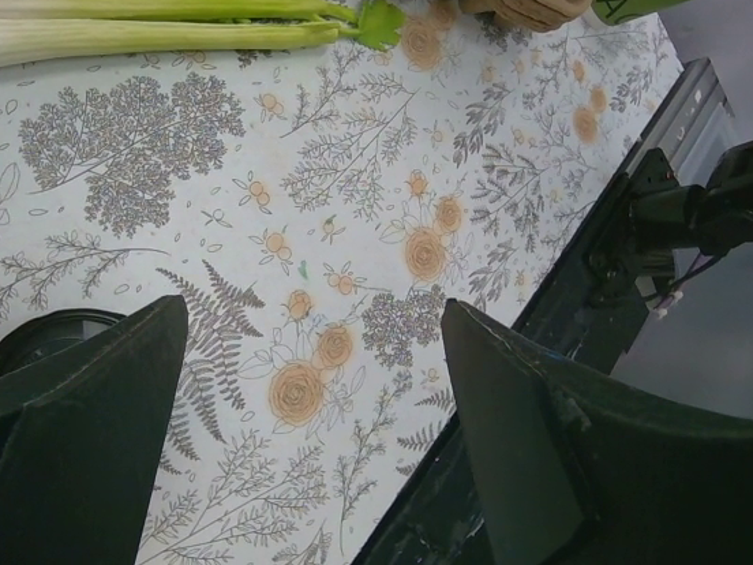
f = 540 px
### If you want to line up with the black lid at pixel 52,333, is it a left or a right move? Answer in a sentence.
To reach the black lid at pixel 52,333, the hand has to go left.

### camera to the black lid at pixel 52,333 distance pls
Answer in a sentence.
From where the picture was taken, the black lid at pixel 52,333 is about 0.273 metres away.

